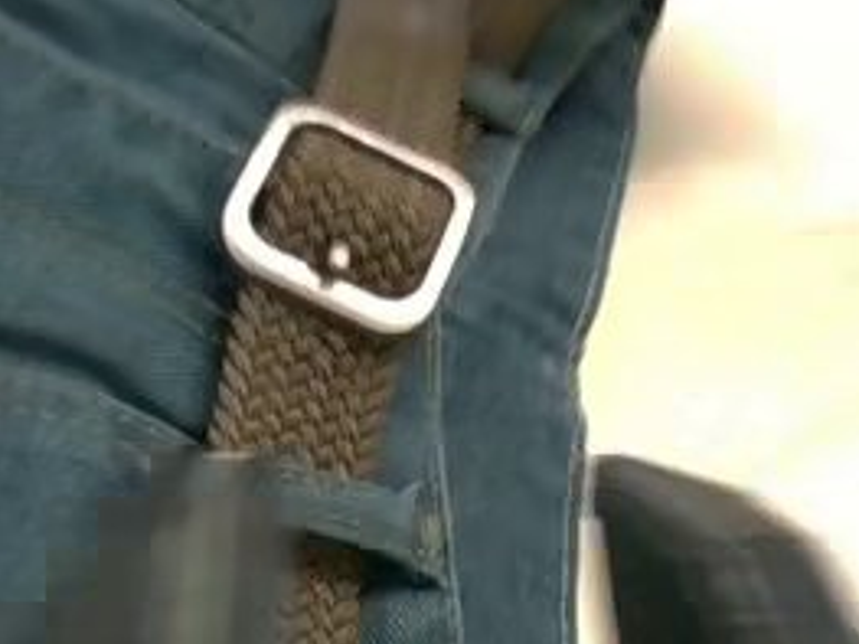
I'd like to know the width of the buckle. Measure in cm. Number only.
4.0

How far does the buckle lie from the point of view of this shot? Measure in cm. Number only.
21.2

